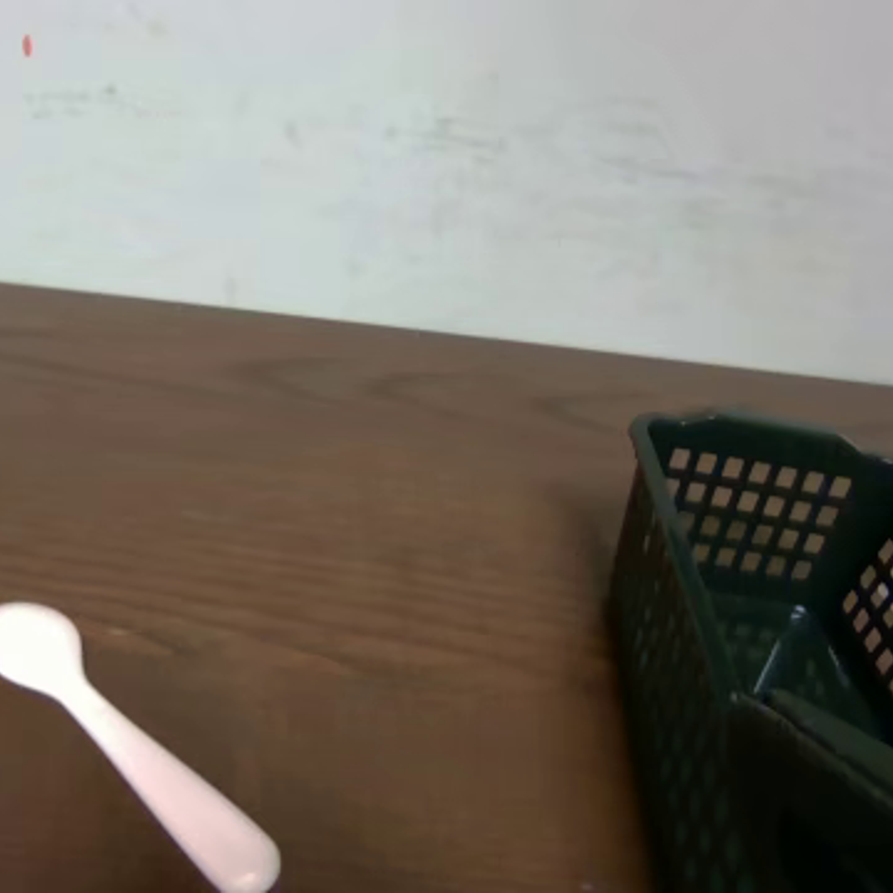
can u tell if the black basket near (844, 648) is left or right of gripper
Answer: right
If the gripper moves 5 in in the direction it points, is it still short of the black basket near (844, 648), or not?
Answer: yes
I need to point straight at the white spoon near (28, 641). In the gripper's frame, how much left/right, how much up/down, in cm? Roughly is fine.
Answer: 12 cm to the left, then 13 cm down
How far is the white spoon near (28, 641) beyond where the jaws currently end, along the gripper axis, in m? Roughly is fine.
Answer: 0.18 m
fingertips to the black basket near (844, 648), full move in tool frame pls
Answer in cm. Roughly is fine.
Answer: 22 cm to the right, then 16 cm down, then 21 cm forward
